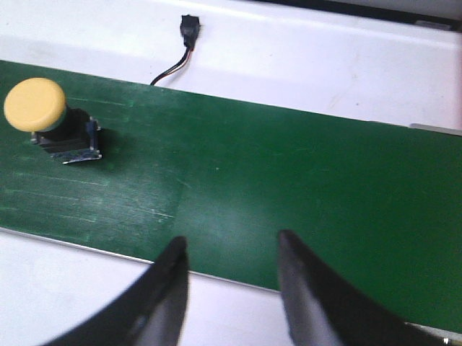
To line the hand up with the yellow mushroom-cap button, how far left or right, and how far up or down?
Left: 12.5 centimetres, up: 2.6 centimetres
Is the separation between the green conveyor belt and the tool tip below 30 centimetres? Yes or no?
Yes
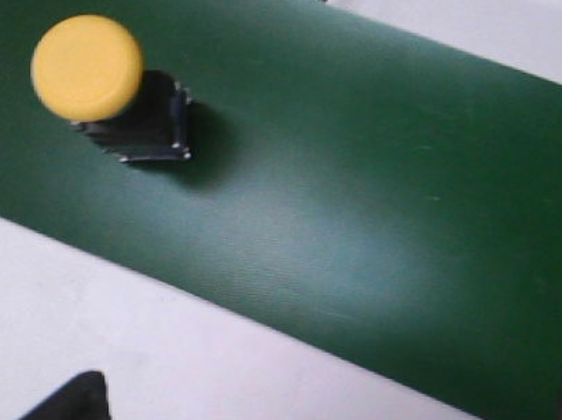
To line the hand up with the round yellow cap, how far left or right, and how far up or down?
Left: 8.2 centimetres, up: 4.3 centimetres
Is the separation between the green conveyor belt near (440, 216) and the tool tip below 10 centimetres? Yes or no?
No
